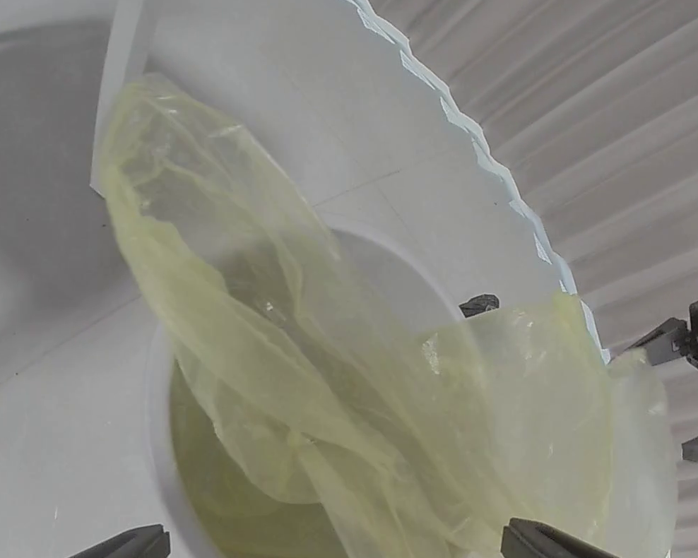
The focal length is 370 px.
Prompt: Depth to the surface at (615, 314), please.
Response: 114.0 centimetres.

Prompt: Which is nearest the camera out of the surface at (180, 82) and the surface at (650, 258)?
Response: The surface at (180, 82).

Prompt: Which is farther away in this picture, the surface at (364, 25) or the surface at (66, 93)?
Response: The surface at (364, 25).

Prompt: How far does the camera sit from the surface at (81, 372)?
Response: 28.9 centimetres.

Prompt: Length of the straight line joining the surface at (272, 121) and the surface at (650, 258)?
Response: 118.8 centimetres.

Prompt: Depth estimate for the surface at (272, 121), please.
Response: 62.0 centimetres.

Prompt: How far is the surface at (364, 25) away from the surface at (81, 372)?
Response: 133.0 centimetres.

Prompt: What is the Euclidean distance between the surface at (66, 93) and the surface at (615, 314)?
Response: 155.7 centimetres.

